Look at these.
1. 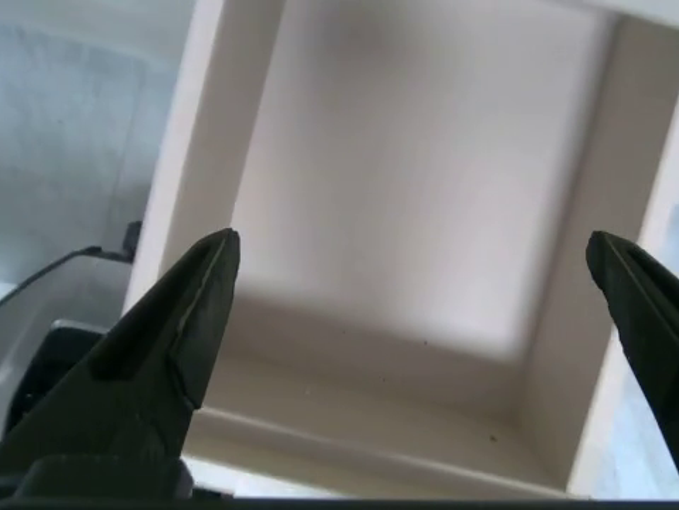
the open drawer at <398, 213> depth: 462 millimeters
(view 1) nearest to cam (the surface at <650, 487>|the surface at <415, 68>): the surface at <415, 68>
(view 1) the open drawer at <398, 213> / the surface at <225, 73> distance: 201 millimeters
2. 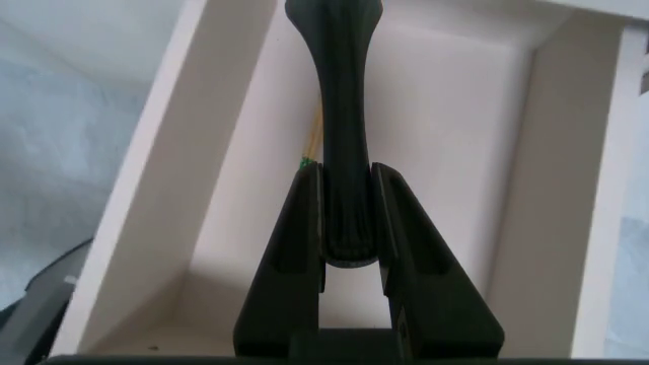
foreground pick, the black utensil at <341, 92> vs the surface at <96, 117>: the black utensil at <341, 92>
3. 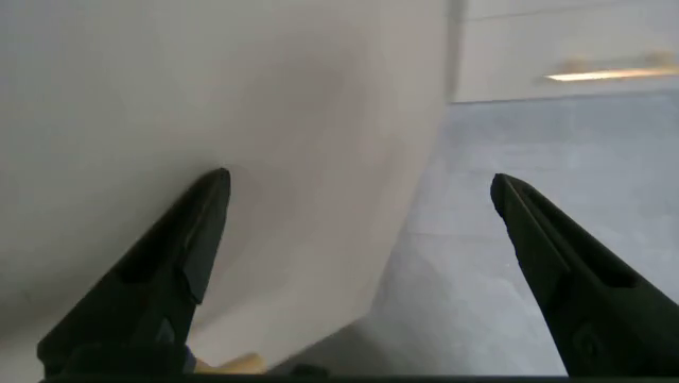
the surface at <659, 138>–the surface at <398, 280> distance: 527 millimeters
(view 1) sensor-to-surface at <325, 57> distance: 454 millimeters
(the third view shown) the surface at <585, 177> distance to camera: 626 millimeters
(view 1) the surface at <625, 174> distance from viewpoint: 345 millimeters
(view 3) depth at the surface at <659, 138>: 609 millimeters
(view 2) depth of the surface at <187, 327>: 367 millimeters
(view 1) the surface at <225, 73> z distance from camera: 365 millimeters
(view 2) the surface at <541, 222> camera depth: 290 millimeters
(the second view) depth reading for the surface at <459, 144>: 394 millimeters
